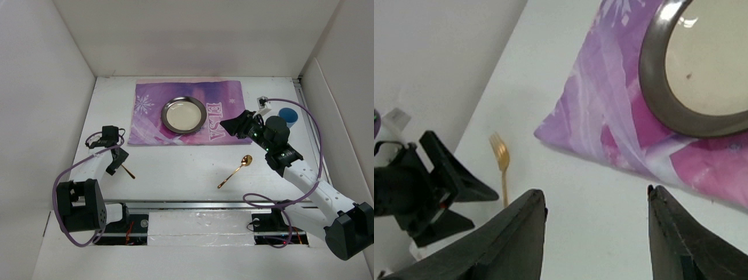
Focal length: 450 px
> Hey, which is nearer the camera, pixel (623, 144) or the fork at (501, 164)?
Pixel (623, 144).
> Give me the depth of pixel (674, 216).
0.110 m.
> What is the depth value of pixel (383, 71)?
0.747 m.
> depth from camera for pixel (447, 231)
0.584 m.
